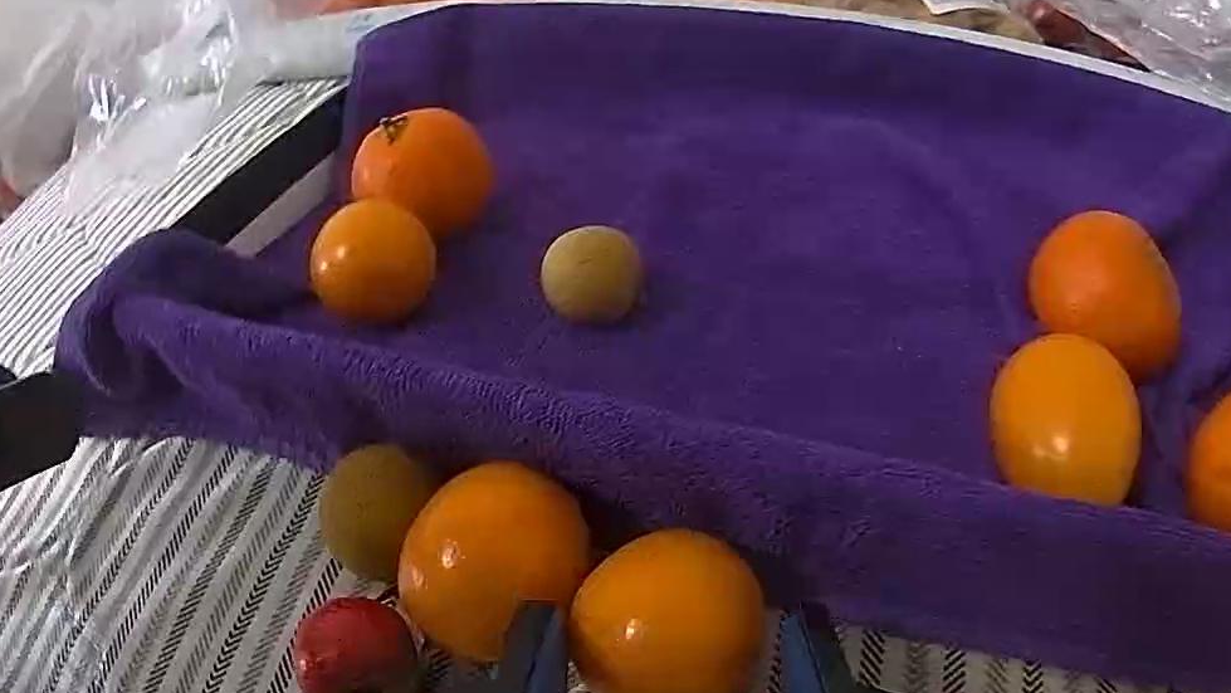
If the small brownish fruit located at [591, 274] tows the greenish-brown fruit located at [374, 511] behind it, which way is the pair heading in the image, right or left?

right

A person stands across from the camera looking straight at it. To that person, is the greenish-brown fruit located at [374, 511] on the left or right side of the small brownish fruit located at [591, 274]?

right

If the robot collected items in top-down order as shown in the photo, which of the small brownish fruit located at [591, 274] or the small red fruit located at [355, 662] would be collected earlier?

the small brownish fruit

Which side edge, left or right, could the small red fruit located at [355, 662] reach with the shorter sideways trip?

left

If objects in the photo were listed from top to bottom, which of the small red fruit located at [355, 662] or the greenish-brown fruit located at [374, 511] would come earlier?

the greenish-brown fruit

